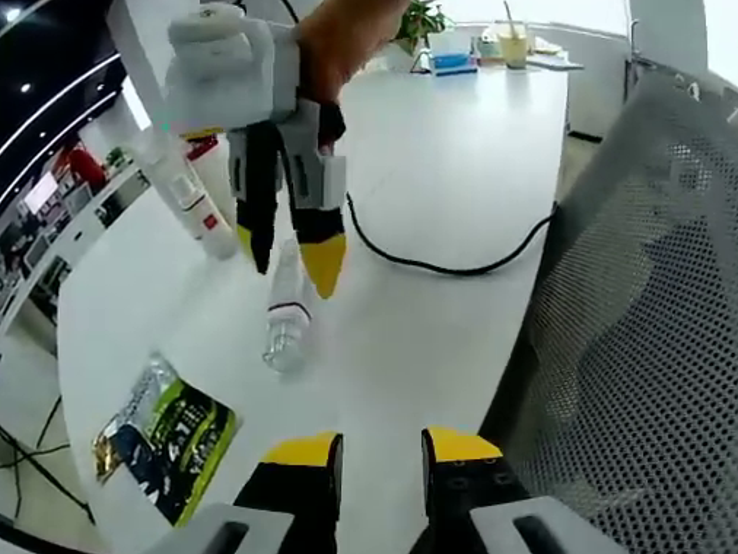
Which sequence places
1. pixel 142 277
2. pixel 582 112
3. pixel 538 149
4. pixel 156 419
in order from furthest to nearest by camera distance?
pixel 582 112 → pixel 142 277 → pixel 538 149 → pixel 156 419

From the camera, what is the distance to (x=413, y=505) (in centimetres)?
13.1

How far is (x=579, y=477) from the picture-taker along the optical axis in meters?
0.10

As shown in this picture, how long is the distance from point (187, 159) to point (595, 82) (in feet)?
8.16

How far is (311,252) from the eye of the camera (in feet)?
0.65

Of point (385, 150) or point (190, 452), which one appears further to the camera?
point (385, 150)

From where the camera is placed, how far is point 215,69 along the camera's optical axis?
0.336ft

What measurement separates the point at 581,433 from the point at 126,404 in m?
0.38

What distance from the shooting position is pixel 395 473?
14.6 centimetres

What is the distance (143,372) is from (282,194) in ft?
0.96

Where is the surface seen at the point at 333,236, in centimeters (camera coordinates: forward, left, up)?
(19.5, 2.3, 2.6)

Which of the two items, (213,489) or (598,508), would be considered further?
(213,489)

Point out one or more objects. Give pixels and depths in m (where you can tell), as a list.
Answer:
- red-banded bottles [207,215]: 0.304 m
- black cable [460,271]
- white tube [171,175]: 0.281 m
- mesh chair [684,344]

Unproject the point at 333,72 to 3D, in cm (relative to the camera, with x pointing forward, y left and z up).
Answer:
(14.9, 2.1, 11.9)

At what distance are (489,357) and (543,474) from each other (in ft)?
0.27

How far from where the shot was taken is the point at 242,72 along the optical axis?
113 mm

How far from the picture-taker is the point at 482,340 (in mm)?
189

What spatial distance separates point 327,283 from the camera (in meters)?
0.21
